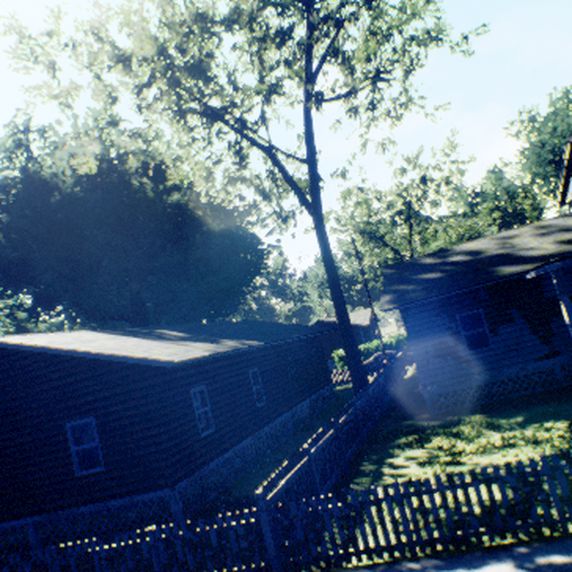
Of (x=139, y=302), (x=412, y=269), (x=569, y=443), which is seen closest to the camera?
(x=569, y=443)

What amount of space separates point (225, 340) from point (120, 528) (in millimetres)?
7555

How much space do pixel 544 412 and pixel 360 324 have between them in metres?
49.6

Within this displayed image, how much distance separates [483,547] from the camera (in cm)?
811

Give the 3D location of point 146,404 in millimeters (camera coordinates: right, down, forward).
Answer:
(-3983, 3436, 14968)

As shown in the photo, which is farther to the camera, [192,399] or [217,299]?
[217,299]

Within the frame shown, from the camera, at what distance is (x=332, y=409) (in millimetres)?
29112

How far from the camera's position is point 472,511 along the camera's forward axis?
27.5 ft

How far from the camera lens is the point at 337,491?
1363cm

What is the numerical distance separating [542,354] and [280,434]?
38.5 ft

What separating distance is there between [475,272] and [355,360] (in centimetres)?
1097

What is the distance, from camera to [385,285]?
22.3 metres

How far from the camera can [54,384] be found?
1600 centimetres

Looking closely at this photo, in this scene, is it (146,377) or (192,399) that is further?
(192,399)

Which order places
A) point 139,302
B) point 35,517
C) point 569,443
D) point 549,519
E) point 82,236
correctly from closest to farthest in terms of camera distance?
point 549,519 → point 569,443 → point 35,517 → point 82,236 → point 139,302

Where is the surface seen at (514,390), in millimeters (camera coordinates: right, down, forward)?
(8836, 4012, 18907)

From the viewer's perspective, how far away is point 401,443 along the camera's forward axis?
659 inches

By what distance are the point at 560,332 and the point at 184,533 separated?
49.9 feet

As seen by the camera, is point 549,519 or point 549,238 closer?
point 549,519

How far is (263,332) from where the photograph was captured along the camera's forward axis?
26.0m

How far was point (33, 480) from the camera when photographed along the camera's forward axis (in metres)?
16.1

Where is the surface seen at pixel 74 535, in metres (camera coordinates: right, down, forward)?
(-6.69, 7.95, 16.71)

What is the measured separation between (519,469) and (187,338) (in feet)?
47.2
